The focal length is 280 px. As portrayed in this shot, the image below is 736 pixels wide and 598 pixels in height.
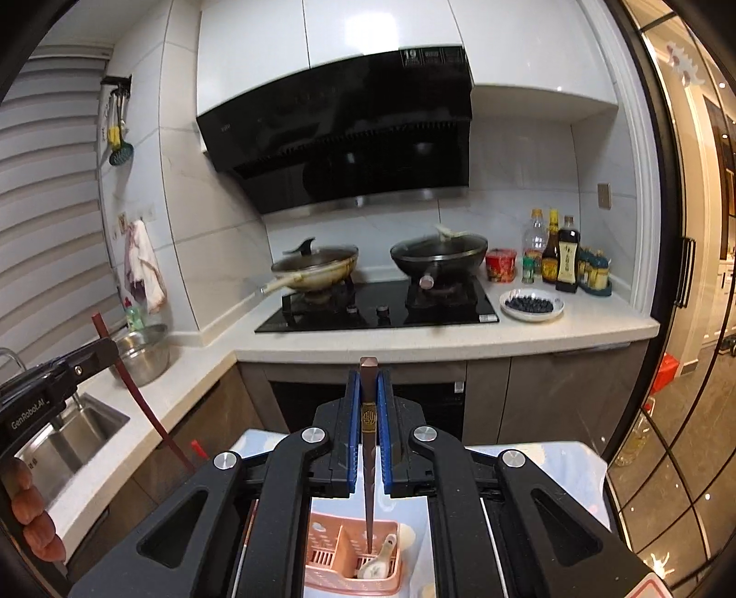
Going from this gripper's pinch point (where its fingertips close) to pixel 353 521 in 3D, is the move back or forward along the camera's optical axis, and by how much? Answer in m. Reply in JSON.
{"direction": "forward", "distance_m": 0.098}

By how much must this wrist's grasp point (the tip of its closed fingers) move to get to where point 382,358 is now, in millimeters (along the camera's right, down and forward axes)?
(31, 86, 577)

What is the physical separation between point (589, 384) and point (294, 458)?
0.902 meters

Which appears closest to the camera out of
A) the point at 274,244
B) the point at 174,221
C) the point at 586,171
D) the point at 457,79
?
the point at 457,79

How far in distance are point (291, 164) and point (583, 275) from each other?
1.168 metres

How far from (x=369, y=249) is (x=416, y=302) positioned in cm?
41.8

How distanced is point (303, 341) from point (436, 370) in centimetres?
37.3

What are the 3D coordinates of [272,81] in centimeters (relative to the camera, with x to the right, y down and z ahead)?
(-29.4, -68.8, 62.0)

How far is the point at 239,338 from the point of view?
0.862 metres

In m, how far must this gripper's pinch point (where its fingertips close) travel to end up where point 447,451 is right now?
0.066

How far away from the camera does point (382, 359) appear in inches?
27.91

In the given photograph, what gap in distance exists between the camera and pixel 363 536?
9.41 inches

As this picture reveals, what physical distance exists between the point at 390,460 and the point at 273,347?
2.505 feet

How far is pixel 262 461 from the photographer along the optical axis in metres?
0.066

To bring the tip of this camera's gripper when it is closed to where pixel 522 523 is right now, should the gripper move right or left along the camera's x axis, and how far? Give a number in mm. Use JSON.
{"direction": "right", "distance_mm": 30}

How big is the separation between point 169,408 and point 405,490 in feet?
2.329

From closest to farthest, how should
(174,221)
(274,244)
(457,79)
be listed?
1. (457,79)
2. (174,221)
3. (274,244)

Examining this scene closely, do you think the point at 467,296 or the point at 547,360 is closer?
the point at 547,360

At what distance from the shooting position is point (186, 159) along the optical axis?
28.26 inches

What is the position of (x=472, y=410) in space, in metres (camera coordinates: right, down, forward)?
(0.295, 0.290, 0.746)

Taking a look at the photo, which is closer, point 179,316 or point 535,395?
point 535,395

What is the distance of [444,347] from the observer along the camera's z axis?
66.7 centimetres

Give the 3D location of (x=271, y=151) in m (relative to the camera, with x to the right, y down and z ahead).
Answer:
(-0.325, -0.521, 0.799)

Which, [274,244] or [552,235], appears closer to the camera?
[552,235]

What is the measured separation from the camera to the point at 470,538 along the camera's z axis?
0.126ft

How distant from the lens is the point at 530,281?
0.954m

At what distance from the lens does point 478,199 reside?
1.040 meters
